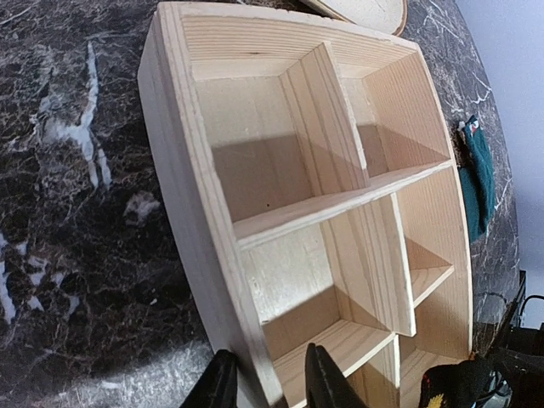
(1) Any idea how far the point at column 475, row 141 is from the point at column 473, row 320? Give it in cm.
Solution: 22.2 centimeters
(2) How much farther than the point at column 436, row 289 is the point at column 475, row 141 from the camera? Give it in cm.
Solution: 10.5 centimeters
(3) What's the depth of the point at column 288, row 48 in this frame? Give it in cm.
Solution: 11.8 centimeters
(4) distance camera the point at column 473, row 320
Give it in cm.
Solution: 28.3 centimeters
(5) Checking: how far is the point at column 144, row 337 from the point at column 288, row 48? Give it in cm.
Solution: 14.3 centimeters
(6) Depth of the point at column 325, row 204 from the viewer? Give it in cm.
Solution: 10.6 centimeters
